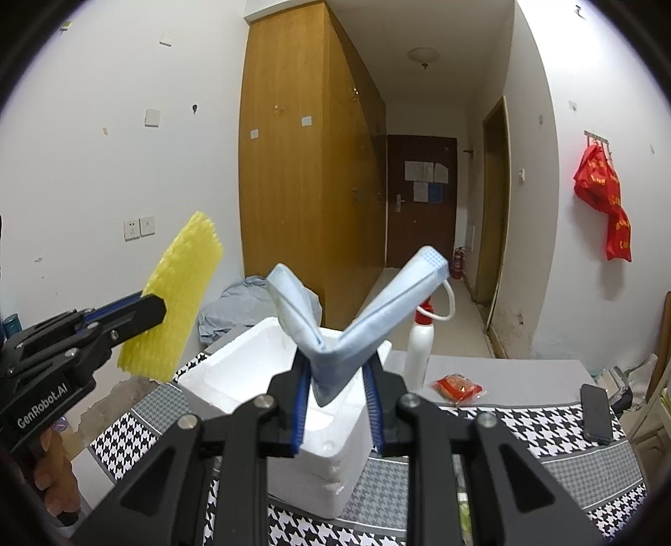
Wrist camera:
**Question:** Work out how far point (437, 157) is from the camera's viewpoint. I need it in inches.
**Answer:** roughly 125.8 inches

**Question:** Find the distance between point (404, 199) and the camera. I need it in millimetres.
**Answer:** roughly 3560 millimetres

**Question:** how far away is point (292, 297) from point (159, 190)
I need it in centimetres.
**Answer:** roughly 124.6 centimetres

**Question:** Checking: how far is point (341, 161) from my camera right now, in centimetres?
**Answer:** roughly 158.9 centimetres

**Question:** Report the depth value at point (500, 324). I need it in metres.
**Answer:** roughly 1.705 metres

